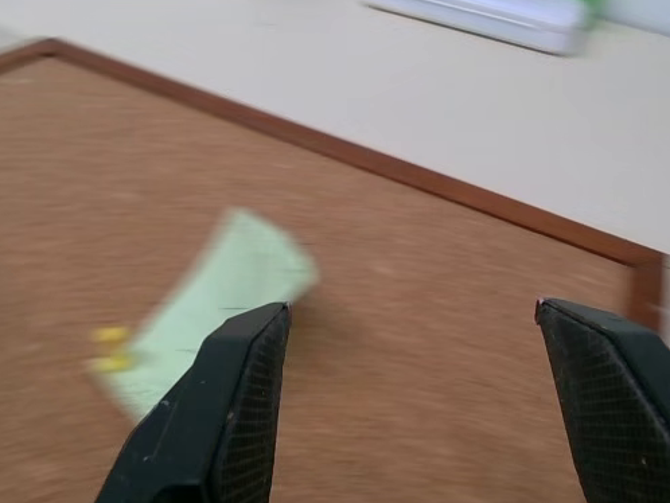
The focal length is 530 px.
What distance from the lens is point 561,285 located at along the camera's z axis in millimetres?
217

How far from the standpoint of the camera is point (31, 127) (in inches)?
10.94

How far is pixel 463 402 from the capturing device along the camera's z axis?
0.170 m

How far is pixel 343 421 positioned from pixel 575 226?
150mm

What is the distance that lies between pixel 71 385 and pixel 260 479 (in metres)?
0.115

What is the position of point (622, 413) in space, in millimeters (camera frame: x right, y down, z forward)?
(39, 22, 68)

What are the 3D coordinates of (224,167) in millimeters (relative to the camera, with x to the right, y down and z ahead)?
(-54, -41, 263)

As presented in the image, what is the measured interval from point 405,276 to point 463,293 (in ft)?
0.079

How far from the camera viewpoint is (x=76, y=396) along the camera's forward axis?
0.535ft

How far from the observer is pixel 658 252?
0.230 metres

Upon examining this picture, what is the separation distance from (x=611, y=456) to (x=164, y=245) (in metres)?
0.184

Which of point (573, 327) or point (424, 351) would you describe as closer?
point (573, 327)

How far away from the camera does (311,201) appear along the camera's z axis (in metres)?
0.248

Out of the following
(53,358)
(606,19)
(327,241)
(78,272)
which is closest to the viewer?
(53,358)

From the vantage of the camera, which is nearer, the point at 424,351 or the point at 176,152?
the point at 424,351

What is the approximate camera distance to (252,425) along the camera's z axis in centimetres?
7.2

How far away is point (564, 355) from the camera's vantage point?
3.54 inches
